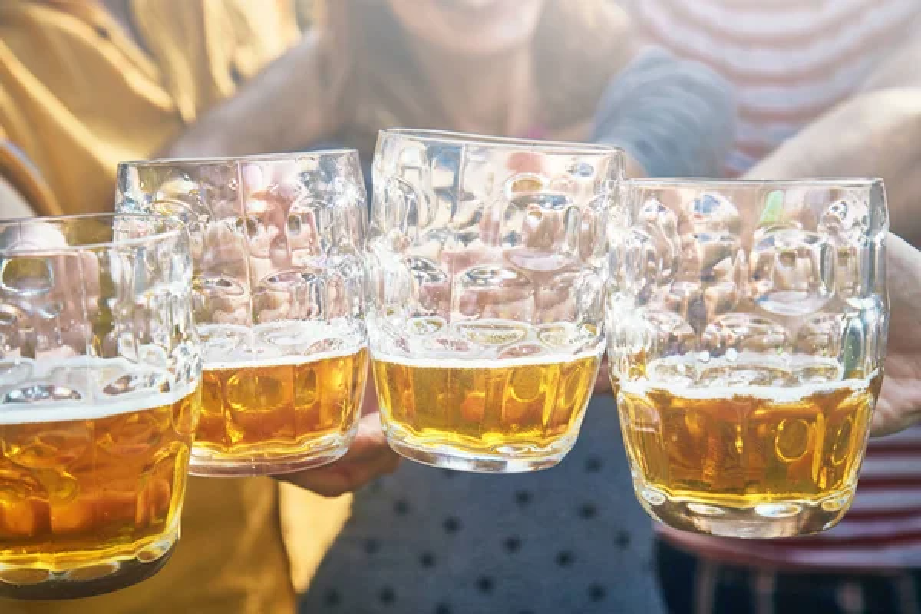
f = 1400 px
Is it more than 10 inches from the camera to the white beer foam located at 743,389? Yes.
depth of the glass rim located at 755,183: 19.4 inches.
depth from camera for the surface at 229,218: 21.5 inches.
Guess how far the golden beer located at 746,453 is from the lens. 20.0 inches.
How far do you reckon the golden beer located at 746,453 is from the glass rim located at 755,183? 3.8 inches.
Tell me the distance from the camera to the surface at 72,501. 19.3 inches.
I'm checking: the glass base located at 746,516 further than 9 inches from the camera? Yes.
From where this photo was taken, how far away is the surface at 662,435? 20.5 inches.
